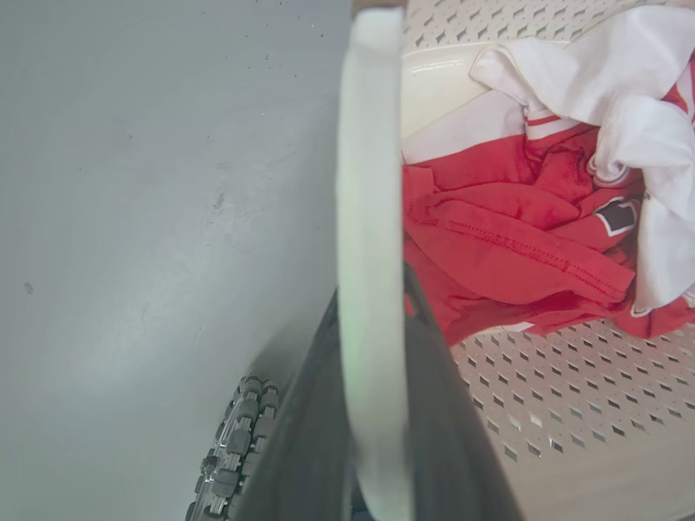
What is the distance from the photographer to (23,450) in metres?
0.453

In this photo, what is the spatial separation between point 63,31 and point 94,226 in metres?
0.216

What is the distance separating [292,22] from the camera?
0.409 metres

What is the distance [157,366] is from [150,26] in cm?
38.8

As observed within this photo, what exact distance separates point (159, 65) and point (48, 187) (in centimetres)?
19.1

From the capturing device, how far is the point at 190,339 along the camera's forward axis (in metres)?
0.439

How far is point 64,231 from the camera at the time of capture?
0.444m

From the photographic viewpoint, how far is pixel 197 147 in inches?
17.13

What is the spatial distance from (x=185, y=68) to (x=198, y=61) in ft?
0.054

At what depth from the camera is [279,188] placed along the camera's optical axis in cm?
40.0

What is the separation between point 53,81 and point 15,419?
1.298ft

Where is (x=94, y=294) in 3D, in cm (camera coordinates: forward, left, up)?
(45.2, 30.1, -4.0)

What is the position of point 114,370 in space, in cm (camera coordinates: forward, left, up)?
(44.8, 27.6, -13.0)

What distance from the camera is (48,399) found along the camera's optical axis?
1.478ft

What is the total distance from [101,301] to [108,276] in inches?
1.22

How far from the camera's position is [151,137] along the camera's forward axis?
0.429 metres

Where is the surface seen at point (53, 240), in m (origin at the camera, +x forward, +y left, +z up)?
(0.445, 0.346, 0.024)

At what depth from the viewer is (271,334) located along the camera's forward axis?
0.410 metres
